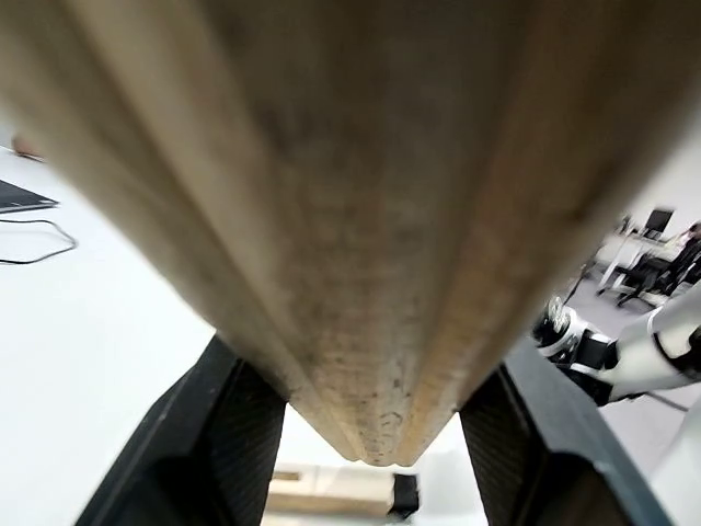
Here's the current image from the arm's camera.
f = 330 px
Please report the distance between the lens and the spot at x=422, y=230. Along the camera's viewing axis, the spot at x=422, y=230 is 4.1 centimetres out.
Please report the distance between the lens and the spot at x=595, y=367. Along the camera's viewing axis, the spot at x=595, y=367 is 37.0 centimetres out.
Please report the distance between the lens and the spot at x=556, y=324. Along the camera's viewing axis, the spot at x=556, y=324 is 36.9 centimetres out.
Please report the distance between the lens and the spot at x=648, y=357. Along the camera's viewing axis, the spot at x=648, y=357 is 32.7 centimetres out.
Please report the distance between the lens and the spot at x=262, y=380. Along the camera's viewing axis, the spot at x=262, y=380 is 6.9 centimetres out.
